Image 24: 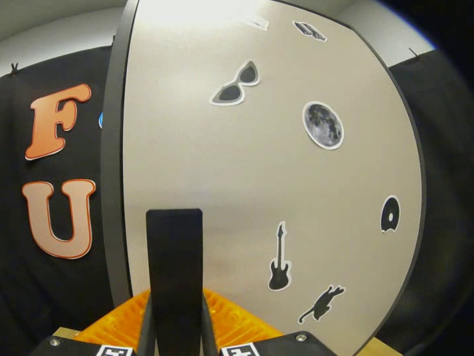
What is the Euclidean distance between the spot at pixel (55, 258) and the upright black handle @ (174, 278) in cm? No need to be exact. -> About 73 centimetres, straight-line.
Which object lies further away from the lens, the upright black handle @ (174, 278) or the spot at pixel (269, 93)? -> The spot at pixel (269, 93), by depth.
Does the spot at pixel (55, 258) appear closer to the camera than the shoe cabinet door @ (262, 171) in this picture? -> Nope.
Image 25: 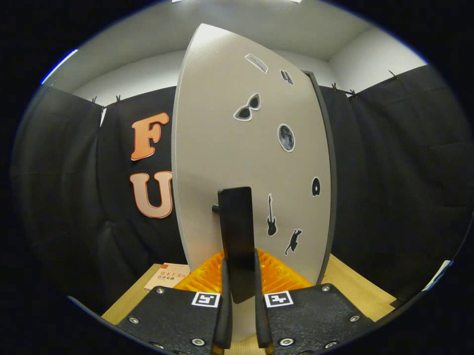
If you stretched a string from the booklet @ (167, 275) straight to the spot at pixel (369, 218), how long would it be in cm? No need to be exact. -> About 129 centimetres apart.
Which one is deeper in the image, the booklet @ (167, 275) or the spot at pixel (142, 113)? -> The spot at pixel (142, 113) is farther.
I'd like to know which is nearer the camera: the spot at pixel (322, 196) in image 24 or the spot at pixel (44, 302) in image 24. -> Closer: the spot at pixel (322, 196) in image 24
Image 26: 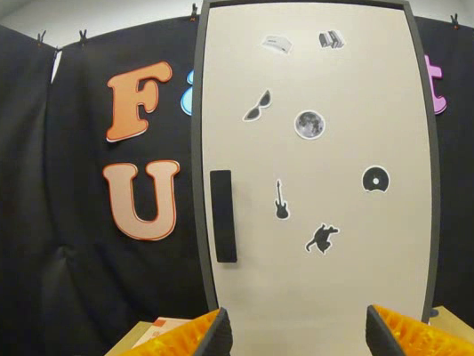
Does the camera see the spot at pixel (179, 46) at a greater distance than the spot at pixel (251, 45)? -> Yep.
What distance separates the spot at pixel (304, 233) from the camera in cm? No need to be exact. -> 40 centimetres or so.
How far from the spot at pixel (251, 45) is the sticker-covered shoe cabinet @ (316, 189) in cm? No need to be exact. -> Roughly 28 centimetres in a straight line.
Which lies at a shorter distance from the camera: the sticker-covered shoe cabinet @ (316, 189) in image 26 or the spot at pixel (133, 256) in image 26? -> The sticker-covered shoe cabinet @ (316, 189) in image 26, it seems.
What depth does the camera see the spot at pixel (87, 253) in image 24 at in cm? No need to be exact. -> It's roughly 53 centimetres from the lens.
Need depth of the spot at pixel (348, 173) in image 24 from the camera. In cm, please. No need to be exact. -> I'd say 17 centimetres.
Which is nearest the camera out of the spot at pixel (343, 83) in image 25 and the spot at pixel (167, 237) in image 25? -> That would be the spot at pixel (167, 237) in image 25.
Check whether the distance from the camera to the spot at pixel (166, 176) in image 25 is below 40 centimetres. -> Nope.
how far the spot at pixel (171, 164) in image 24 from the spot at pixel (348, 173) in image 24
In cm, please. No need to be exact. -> About 15 centimetres apart.
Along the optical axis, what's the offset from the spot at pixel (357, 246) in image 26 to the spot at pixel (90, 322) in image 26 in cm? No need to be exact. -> Looks like 54 centimetres.
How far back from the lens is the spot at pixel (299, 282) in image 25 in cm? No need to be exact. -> Its depth is about 8 centimetres.
